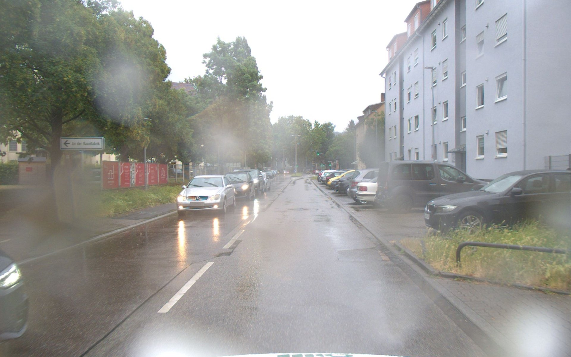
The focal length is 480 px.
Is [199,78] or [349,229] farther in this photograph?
[199,78]

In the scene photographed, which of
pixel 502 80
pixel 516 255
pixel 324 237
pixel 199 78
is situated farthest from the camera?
pixel 199 78

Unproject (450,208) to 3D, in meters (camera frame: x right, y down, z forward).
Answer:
(3.51, 0.68, 10.52)

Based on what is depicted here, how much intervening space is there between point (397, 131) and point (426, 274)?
45120 millimetres

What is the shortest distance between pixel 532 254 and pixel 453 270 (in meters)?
1.14

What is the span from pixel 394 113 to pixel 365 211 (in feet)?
124

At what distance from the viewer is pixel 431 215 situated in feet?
36.3

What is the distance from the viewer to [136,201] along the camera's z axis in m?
19.4

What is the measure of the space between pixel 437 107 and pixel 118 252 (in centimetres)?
2656

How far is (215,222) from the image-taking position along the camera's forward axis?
1703 cm

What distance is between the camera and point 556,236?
7186 mm

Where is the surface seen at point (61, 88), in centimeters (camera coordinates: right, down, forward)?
(-780, -283, 1635)

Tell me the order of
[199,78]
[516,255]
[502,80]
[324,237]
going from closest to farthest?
[516,255], [324,237], [502,80], [199,78]

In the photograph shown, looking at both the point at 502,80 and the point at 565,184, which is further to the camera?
the point at 502,80

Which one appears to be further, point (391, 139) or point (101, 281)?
point (391, 139)

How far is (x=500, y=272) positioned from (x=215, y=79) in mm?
33620

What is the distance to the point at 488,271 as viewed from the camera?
6620 mm

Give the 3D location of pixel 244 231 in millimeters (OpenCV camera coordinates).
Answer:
(-1114, 1297, 11600)

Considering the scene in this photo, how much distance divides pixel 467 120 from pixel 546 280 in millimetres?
24952

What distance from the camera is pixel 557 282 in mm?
5938

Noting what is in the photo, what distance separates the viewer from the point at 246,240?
10197mm

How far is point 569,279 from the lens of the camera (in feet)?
19.5

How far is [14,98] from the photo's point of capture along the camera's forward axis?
14.8 m
